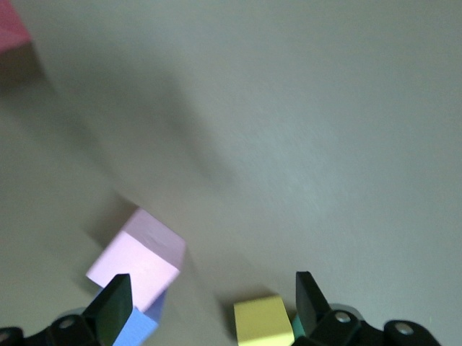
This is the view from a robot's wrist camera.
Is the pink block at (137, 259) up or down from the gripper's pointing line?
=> Down.
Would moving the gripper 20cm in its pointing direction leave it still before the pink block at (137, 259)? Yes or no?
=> No.
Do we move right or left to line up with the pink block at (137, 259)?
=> Left.
